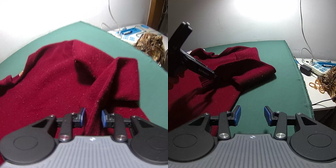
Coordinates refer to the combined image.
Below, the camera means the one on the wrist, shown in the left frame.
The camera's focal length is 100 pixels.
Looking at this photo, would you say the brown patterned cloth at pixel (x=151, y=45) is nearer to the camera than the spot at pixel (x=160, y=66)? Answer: no
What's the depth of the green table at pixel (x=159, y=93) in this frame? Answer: 19.2 cm
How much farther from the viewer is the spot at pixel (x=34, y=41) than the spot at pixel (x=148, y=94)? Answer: 25.5 cm
